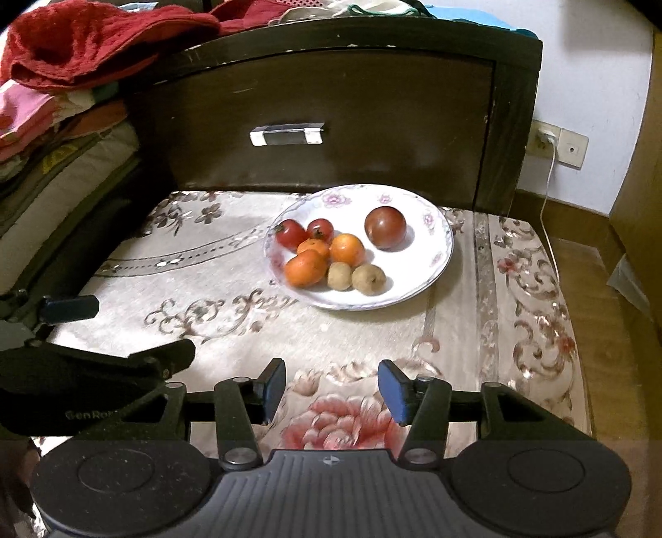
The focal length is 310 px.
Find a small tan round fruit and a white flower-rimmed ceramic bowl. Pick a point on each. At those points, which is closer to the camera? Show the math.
Small tan round fruit: pixel (368, 279), depth ≈ 24.9 cm
White flower-rimmed ceramic bowl: pixel (417, 262), depth ≈ 28.0 cm
Compare the depths: 24.9 < 28.0
Answer: small tan round fruit
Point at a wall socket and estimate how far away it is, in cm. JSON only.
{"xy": [573, 144], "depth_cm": 49.2}
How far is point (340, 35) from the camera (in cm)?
22.1
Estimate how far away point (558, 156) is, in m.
0.529
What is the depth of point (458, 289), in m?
0.266
